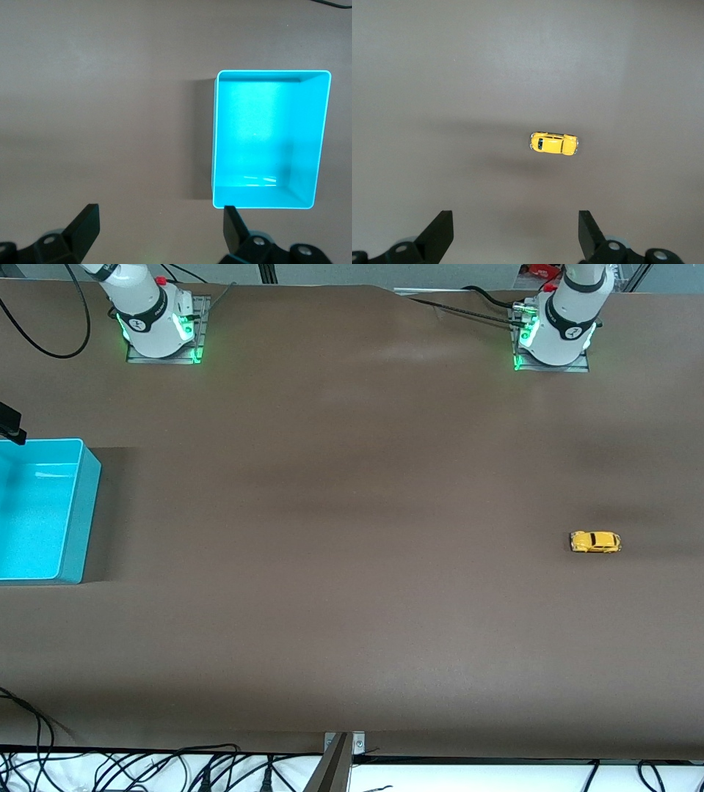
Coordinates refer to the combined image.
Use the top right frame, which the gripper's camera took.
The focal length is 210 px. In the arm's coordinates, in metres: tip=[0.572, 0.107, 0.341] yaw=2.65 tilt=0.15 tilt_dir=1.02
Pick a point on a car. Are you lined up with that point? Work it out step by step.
Car: at (554, 143)
Going straight down, the gripper lands at: (526, 125)
Error right in the picture ≈ 0.062 m
Error up in the picture ≈ -0.035 m
Picture right, in the arm's axes = (cos(yaw), sin(yaw)) = (cos(2.65), sin(2.65)) = (-0.882, 0.472)
Picture up, in the arm's axes = (-sin(yaw), cos(yaw)) = (-0.472, -0.882)
Move = error right × picture right + error up × picture up = 0.062 × (-0.882, 0.472) + (-0.035) × (-0.472, -0.882) = (-0.038, 0.060) m
Goal = tip + move = (0.572, 0.107) + (-0.038, 0.060) = (0.534, 0.167) m
Length of the move = √((-0.038)² + 0.060²) = 0.071 m
Lined up (within 0.02 m)? 0.071 ≥ 0.02, so no
